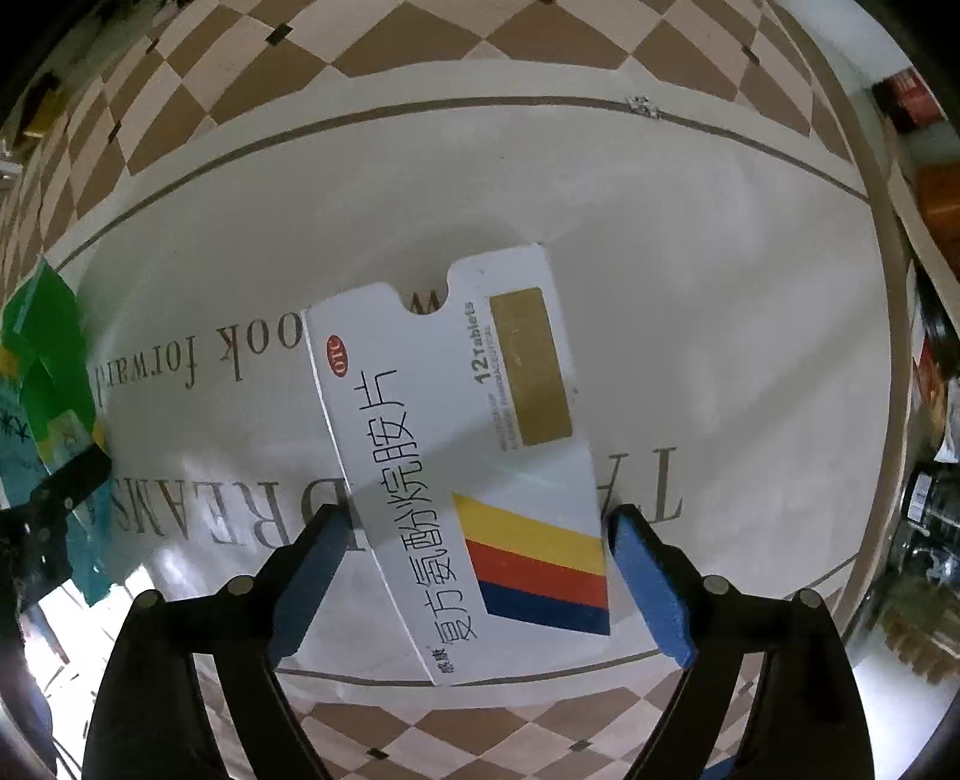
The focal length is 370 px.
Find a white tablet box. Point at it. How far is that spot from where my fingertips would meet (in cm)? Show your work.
Where the fingertips would meet: at (480, 509), depth ≈ 12.9 cm
White tablet box: at (462, 455), depth ≈ 10.7 cm
Forward = object depth − fingertip depth = 10.7 − 12.9 = -2.2 cm
Right of the fingertips ≈ -0.6 cm
Down from the fingertips ≈ -2.2 cm
Straight-line distance = √(forward² + right² + down²) = √((-2.2)² + (-0.6)² + (-2.2)²) = 3.2 cm
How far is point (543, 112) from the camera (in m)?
0.094
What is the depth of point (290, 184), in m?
0.098
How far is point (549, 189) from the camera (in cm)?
9.9
